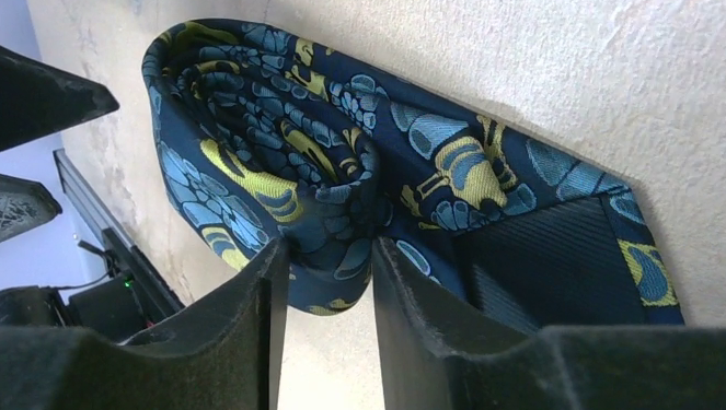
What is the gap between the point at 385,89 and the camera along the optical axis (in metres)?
0.151

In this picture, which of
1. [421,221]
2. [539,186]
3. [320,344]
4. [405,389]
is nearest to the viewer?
[405,389]

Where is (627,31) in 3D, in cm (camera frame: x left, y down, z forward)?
(-5.6, -3.7, 10.3)

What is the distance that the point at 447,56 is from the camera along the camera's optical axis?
13.7cm

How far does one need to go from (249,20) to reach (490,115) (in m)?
0.121

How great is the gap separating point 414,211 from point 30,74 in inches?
6.90

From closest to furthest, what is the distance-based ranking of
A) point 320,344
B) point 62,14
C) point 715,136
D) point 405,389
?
point 405,389
point 715,136
point 320,344
point 62,14

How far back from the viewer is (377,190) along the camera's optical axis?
15.6 centimetres

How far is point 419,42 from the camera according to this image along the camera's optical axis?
0.142 meters

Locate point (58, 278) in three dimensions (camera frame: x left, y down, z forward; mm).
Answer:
(476, 115, 712)

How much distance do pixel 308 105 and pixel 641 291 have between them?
0.115 meters

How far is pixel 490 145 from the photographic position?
5.06 inches

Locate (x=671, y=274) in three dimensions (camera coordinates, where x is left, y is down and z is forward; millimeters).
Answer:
(-71, 16, 113)

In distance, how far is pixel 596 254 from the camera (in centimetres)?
11.8

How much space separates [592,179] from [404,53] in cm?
6.7

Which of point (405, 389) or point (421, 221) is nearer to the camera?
point (405, 389)

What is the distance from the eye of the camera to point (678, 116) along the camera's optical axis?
0.333ft

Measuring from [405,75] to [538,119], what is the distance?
0.147 ft

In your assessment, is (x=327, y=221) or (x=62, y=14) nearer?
(x=327, y=221)

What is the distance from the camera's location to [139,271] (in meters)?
0.460

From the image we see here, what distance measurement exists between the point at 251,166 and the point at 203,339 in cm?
7.8

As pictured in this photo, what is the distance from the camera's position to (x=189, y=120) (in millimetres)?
149

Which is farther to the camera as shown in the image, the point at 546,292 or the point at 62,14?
the point at 62,14
